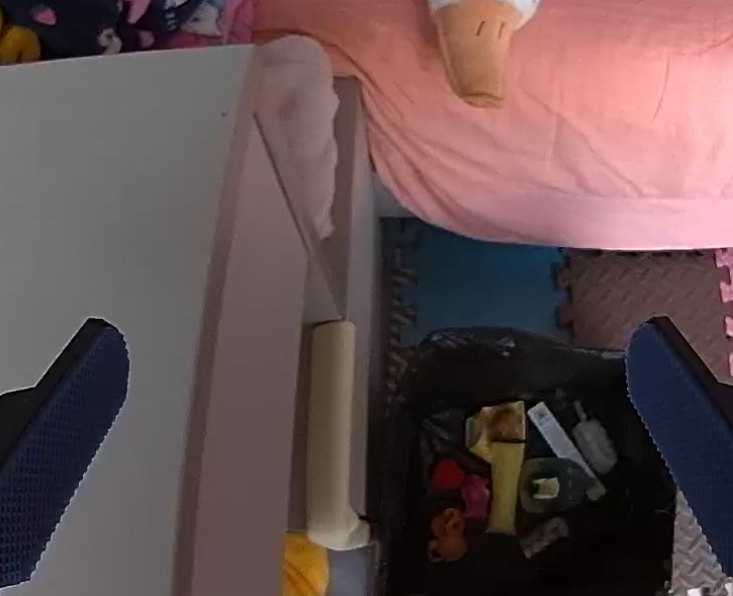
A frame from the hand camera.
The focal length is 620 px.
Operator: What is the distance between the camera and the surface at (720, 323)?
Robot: Maybe 36.2 in.
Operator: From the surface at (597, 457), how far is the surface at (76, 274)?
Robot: 31.0 in
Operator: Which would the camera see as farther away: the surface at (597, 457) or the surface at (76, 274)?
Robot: The surface at (597, 457) is farther.
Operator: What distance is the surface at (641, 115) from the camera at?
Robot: Approximately 26.2 in.
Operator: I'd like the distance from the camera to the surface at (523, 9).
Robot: 22.1 in.
